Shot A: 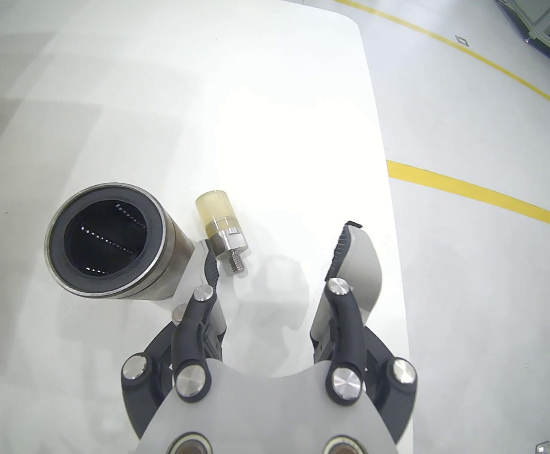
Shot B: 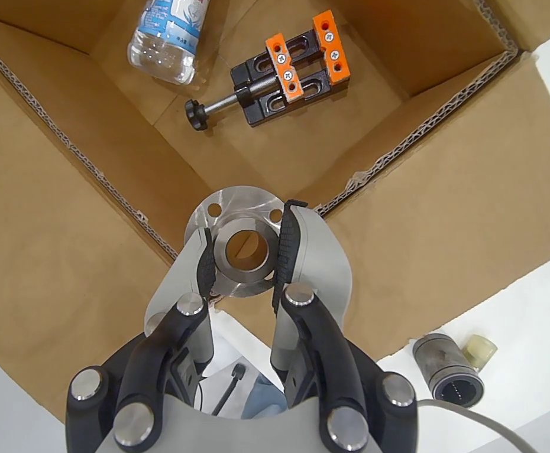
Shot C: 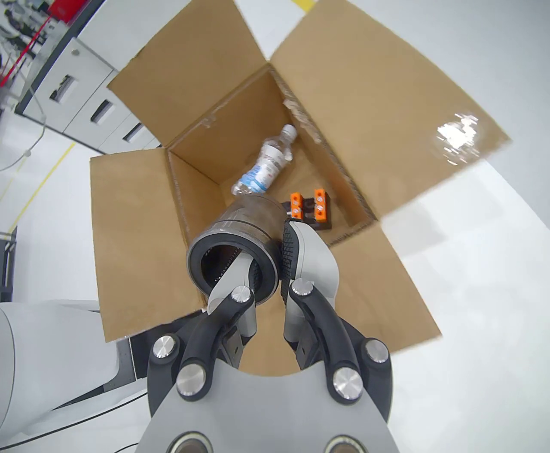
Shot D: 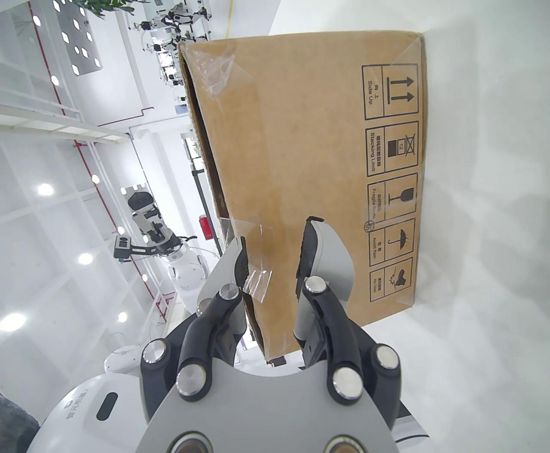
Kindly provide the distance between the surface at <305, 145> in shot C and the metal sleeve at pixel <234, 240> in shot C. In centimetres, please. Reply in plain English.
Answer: The 3D distance between the surface at <305, 145> in shot C and the metal sleeve at pixel <234, 240> in shot C comes to 37.5 cm.
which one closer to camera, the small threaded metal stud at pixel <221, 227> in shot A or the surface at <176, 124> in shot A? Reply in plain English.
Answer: Checking the small threaded metal stud at pixel <221, 227> in shot A against the surface at <176, 124> in shot A, the one with less depth is the small threaded metal stud at pixel <221, 227> in shot A.
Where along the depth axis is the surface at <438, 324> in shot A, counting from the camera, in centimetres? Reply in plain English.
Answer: The z-distance from the camera to the surface at <438, 324> in shot A is 80.4 cm.
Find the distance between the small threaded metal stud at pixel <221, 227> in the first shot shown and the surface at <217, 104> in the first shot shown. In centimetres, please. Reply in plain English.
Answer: Between the small threaded metal stud at pixel <221, 227> in the first shot shown and the surface at <217, 104> in the first shot shown, the distance is 13.8 cm.
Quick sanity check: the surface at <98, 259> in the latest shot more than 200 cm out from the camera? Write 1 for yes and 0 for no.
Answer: 1
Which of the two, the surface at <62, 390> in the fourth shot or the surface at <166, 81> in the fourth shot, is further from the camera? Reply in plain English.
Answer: When the surface at <62, 390> in the fourth shot and the surface at <166, 81> in the fourth shot are compared by camera distance, the farther is the surface at <166, 81> in the fourth shot.
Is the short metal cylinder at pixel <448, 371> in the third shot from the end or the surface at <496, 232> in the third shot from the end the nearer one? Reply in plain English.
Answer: In the depth comparison of the short metal cylinder at pixel <448, 371> in the third shot from the end and the surface at <496, 232> in the third shot from the end, the closer one is the surface at <496, 232> in the third shot from the end.
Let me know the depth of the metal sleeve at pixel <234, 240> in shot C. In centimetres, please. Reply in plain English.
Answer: The distance from the camera to the metal sleeve at pixel <234, 240> in shot C comes out to 11.0 cm.
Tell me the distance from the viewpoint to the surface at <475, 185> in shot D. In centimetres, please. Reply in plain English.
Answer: From the look of it, the surface at <475, 185> in shot D is 13.3 cm from the camera.
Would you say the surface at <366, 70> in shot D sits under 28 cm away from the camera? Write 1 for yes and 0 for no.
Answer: 1
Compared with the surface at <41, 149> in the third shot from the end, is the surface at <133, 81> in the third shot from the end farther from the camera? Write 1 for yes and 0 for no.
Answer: 1
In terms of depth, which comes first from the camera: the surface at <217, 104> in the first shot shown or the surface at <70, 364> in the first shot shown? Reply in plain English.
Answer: Of the two, the surface at <217, 104> in the first shot shown and the surface at <70, 364> in the first shot shown, the one nearest the camera is the surface at <70, 364> in the first shot shown.
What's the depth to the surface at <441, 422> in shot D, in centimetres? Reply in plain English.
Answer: Relative to the camera, the surface at <441, 422> in shot D sits at a depth of 21.7 cm.
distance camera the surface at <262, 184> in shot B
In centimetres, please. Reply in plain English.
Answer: The distance from the camera to the surface at <262, 184> in shot B comes out to 33.6 cm.
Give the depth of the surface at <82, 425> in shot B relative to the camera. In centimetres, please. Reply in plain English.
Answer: The estimated depth of the surface at <82, 425> in shot B from the camera is 5.9 cm.
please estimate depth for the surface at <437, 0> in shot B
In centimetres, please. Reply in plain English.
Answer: The z-distance from the camera to the surface at <437, 0> in shot B is 15.8 cm.
